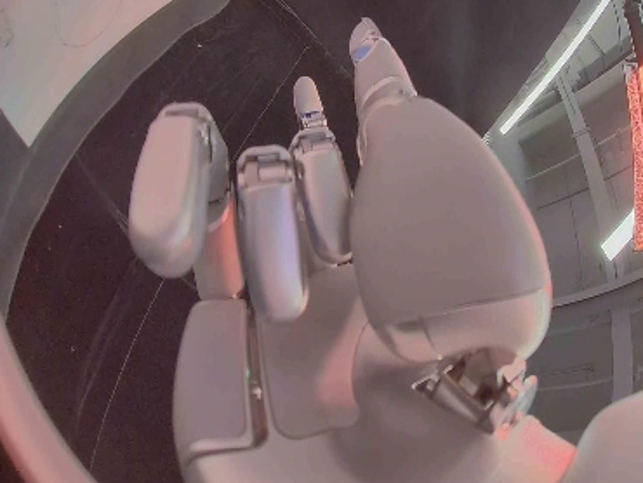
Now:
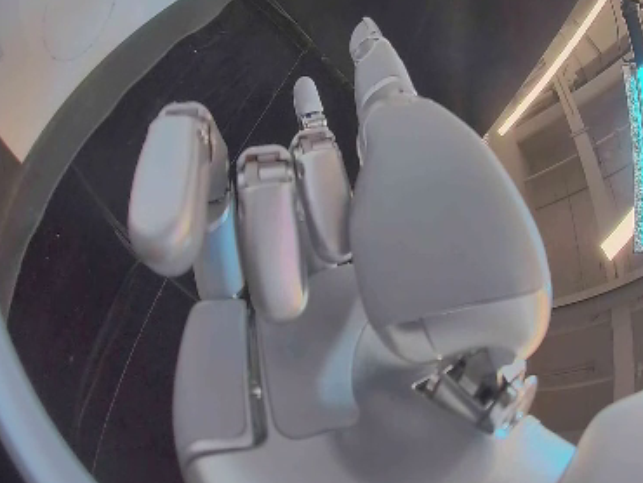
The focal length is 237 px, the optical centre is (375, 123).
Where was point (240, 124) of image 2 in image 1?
[242, 120]
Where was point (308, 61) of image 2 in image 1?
[311, 58]
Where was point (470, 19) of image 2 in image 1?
[472, 18]
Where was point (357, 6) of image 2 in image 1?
[360, 3]
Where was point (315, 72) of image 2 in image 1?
[317, 69]
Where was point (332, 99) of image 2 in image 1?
[334, 98]
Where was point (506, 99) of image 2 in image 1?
[508, 98]
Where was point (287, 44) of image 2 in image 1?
[290, 40]
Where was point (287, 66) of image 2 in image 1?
[290, 63]
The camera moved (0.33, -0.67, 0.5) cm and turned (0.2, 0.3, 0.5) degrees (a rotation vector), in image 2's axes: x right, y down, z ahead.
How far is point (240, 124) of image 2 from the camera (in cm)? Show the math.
In image 1: (242, 120)
Lens distortion: too large to triangulate
Estimated depth ≈ 70.5 cm
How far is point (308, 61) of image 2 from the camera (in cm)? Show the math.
In image 1: (311, 58)
Lens distortion: too large to triangulate
Estimated depth ≈ 88.3 cm
